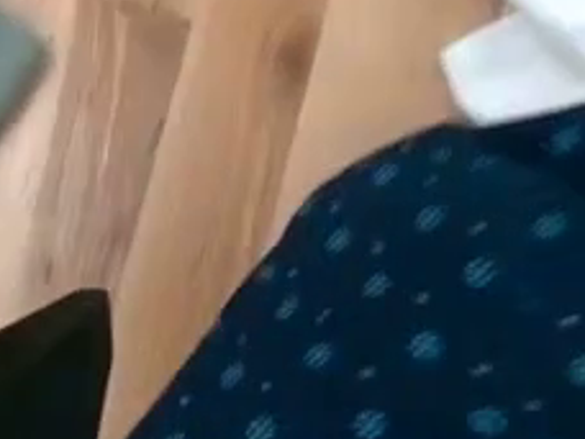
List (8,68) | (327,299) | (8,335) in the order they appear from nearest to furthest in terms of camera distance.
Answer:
1. (8,335)
2. (327,299)
3. (8,68)

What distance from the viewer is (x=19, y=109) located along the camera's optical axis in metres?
0.28

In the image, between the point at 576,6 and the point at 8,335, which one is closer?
the point at 8,335

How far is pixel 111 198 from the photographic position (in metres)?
0.28

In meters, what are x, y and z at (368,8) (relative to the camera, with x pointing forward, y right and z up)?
(0.294, 0.027, 0.075)

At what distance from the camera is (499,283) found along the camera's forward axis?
152 mm

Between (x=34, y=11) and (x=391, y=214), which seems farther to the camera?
(x=34, y=11)

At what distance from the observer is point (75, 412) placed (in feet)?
0.31

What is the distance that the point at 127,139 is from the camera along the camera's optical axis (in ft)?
0.92

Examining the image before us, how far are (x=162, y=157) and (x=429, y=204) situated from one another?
139 mm

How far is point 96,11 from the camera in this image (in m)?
0.28

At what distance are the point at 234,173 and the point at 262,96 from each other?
0.03 meters

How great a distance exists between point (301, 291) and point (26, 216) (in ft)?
0.46

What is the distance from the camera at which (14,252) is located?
0.901ft

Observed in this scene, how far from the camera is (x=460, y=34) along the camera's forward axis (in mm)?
298

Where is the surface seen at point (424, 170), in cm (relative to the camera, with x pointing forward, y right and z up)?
(16.9, 2.7, 1.0)

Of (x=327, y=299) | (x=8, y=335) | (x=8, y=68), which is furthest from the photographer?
(x=8, y=68)

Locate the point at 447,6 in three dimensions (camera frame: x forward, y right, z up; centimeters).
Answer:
(29.8, 5.6, 7.7)

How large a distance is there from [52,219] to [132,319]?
0.139ft

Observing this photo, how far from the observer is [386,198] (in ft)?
0.56

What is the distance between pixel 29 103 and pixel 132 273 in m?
0.07

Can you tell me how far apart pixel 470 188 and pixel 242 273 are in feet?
0.44

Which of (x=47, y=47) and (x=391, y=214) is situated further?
(x=47, y=47)
